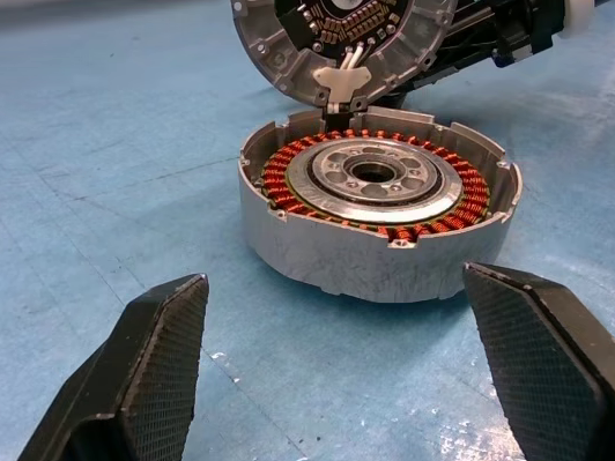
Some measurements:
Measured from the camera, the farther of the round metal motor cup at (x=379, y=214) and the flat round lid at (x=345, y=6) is the flat round lid.
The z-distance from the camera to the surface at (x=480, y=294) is 10 cm.
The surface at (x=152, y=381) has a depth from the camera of 7 cm.
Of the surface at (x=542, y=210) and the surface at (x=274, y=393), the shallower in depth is the surface at (x=274, y=393).
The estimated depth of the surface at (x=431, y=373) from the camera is 12 cm.
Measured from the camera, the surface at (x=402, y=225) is 13 cm away.
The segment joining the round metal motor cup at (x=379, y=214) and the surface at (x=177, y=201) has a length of 9 cm.
